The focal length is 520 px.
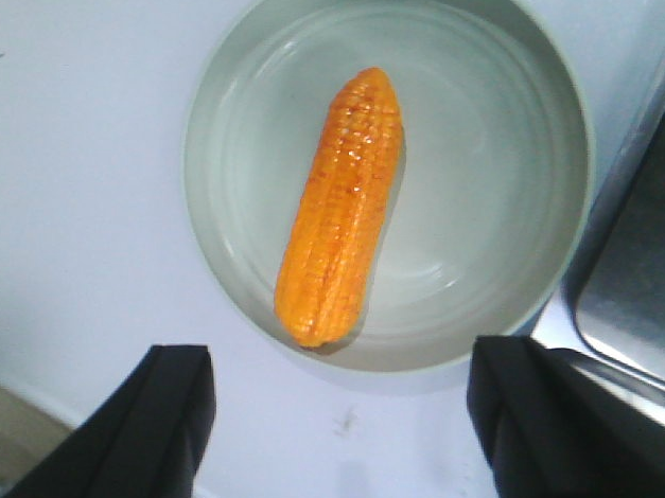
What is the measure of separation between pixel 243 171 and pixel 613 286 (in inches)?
7.26

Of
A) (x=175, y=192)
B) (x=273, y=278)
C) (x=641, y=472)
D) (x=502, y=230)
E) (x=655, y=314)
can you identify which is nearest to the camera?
(x=641, y=472)

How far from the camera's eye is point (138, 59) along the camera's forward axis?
0.30 m

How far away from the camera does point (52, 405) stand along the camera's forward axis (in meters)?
0.36

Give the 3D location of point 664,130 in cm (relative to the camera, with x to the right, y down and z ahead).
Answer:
(12.3, -4.4, 19.5)

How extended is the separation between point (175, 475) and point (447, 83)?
21.4 centimetres

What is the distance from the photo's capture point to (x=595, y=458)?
0.260ft

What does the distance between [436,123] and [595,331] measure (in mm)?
115

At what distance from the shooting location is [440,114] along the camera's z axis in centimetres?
24.9

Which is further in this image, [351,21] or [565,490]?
[351,21]

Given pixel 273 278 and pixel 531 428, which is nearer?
pixel 531 428

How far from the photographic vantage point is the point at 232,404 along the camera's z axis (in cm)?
31.5

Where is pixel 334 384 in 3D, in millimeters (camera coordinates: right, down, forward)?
(1, 75, 294)

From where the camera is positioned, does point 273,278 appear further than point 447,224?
Yes

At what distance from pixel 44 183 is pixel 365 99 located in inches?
9.02

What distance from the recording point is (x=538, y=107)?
0.755ft

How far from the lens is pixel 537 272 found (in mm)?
231

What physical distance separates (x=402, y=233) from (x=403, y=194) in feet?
0.07

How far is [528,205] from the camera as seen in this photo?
238 mm

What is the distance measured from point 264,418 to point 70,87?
232mm

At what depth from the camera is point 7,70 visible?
33.1 centimetres

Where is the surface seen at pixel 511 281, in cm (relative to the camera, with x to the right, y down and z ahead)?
(8.2, 1.5, 24.0)

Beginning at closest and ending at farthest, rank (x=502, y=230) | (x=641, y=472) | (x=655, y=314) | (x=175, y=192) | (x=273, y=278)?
(x=641, y=472) → (x=655, y=314) → (x=502, y=230) → (x=273, y=278) → (x=175, y=192)
